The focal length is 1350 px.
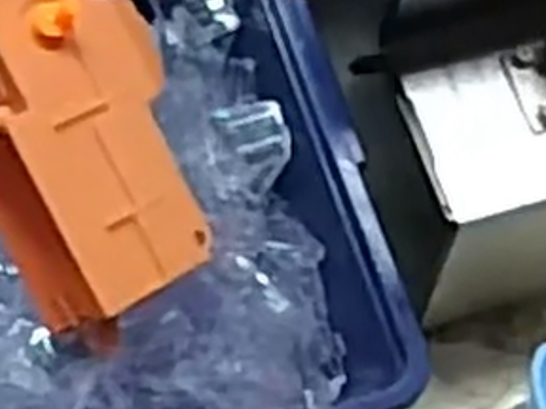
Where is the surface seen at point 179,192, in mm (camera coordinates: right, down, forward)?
(-25, -3, 369)

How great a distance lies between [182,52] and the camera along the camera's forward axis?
1.304 ft

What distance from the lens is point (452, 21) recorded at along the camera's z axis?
1.170 ft

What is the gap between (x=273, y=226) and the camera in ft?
1.247

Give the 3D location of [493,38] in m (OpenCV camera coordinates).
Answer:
(0.059, -0.044, 0.360)

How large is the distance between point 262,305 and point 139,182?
0.048 meters

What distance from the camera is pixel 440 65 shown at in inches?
14.36

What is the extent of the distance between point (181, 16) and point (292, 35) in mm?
39

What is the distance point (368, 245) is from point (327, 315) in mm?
29

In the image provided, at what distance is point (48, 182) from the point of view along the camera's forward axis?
34.5 cm

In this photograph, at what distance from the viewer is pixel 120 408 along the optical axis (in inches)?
14.65

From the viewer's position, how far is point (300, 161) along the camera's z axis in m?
0.382

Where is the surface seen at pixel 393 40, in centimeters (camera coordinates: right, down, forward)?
(3.2, -4.4, 36.0)

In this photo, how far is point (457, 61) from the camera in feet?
1.195

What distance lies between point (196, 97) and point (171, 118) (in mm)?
12

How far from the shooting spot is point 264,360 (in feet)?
1.212

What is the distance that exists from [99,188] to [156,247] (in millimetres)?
22
